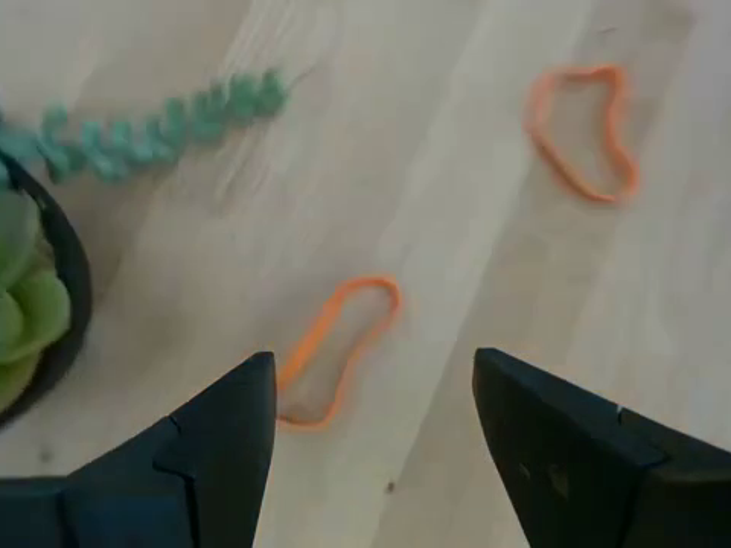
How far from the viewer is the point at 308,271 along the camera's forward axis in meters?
0.206

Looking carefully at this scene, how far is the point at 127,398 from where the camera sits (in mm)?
190

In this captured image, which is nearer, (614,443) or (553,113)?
(614,443)

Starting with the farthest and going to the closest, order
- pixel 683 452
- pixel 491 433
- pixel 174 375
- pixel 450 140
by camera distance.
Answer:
pixel 450 140 → pixel 174 375 → pixel 491 433 → pixel 683 452

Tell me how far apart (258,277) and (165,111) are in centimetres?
7.7

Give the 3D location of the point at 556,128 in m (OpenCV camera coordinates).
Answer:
(0.085, -0.065, 0.228)

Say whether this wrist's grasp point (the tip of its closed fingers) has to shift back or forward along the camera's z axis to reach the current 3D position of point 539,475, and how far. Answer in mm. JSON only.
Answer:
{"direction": "back", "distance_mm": 29}

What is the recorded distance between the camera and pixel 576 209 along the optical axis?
0.740 ft

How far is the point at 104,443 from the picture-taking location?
0.614 ft

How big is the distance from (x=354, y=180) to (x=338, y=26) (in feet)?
0.230

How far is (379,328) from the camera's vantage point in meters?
0.208

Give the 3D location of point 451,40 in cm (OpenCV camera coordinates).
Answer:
(3.8, -10.5, 22.5)

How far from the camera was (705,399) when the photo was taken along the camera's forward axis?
0.738ft

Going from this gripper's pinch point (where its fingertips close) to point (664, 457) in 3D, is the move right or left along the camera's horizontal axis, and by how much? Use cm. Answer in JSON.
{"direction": "right", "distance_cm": 3.5}

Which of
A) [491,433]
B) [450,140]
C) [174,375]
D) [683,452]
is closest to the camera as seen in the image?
[683,452]

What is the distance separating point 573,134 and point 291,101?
0.127m

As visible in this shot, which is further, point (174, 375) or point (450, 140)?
point (450, 140)

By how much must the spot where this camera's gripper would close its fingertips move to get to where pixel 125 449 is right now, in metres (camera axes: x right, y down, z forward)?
(-0.033, 0.003, -0.048)

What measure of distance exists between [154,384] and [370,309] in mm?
93

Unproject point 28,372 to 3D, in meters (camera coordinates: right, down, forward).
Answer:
(-0.093, 0.027, 0.128)

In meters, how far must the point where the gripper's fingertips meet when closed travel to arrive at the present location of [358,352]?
0.097

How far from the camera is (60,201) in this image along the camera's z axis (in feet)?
0.636

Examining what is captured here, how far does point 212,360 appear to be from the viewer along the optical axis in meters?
0.197

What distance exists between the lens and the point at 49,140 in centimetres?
15.4

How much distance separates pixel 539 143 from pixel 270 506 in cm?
19.3

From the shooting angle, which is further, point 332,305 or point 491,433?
point 332,305
